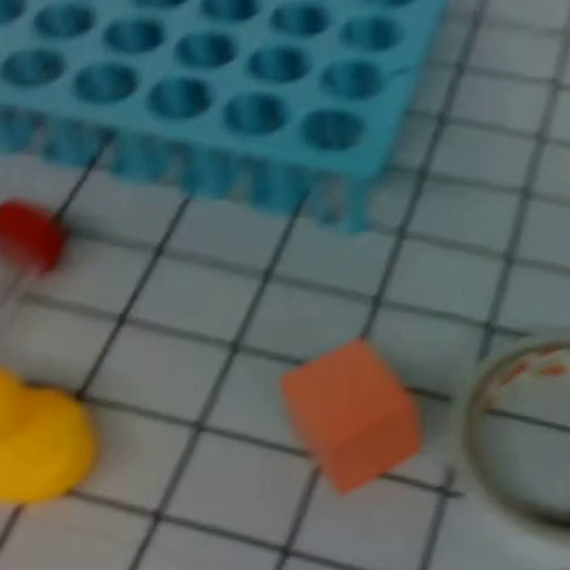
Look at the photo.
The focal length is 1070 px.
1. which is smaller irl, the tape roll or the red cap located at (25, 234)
red cap
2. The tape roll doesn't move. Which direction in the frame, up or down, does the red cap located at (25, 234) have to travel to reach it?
down
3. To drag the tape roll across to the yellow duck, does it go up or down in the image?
up
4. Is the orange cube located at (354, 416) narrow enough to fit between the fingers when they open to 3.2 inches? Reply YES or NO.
YES.
